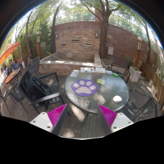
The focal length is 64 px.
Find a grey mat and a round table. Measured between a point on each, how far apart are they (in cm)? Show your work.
Grey mat: at (86, 86), depth ≈ 65.8 cm
Round table: at (110, 99), depth ≈ 53.4 cm
Offset across the image ≈ 23.6 cm
Depth offset = 65.8 − 53.4 = 12.4 cm
Straight-line distance = √(offset across the image² + depth offset²) = √(23.6² + 12.4²) = 26.7 cm
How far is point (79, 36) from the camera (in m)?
2.774
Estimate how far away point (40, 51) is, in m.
2.766
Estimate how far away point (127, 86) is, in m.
0.673
